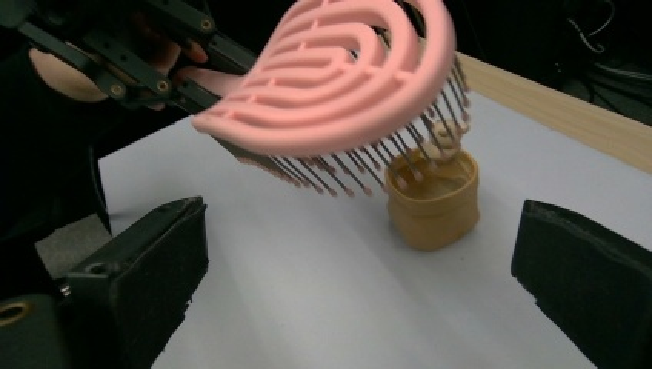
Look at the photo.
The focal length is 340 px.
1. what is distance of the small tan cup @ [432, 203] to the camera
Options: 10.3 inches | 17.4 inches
10.3 inches
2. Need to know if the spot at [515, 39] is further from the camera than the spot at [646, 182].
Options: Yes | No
Yes
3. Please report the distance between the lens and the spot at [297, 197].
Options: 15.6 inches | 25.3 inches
15.6 inches
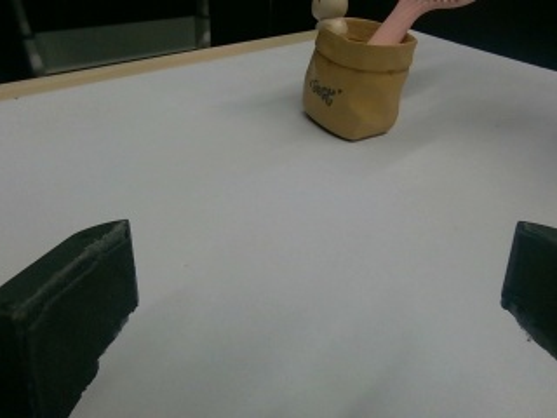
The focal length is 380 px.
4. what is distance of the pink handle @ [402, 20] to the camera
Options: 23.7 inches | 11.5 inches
11.5 inches
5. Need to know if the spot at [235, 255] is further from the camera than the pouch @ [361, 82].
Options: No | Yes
No
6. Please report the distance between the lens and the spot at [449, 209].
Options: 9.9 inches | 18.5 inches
9.9 inches
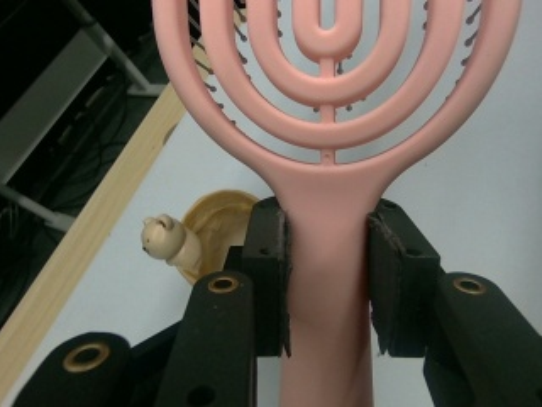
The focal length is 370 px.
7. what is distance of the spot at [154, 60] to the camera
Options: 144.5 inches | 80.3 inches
80.3 inches
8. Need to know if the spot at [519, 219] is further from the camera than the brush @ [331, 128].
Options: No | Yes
Yes
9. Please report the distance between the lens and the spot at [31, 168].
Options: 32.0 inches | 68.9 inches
68.9 inches
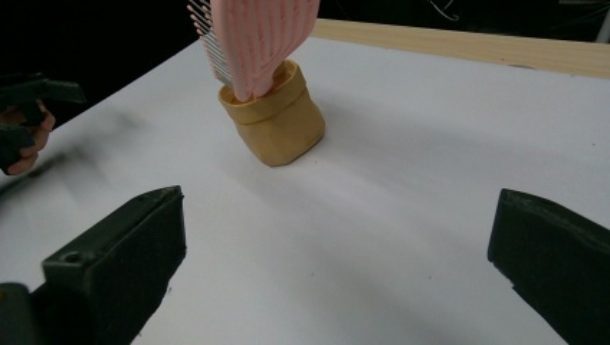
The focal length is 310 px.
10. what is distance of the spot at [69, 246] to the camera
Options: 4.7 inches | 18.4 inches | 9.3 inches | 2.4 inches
2.4 inches
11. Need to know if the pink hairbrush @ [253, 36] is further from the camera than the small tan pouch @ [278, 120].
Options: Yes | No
No
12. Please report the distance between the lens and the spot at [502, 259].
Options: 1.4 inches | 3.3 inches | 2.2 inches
3.3 inches
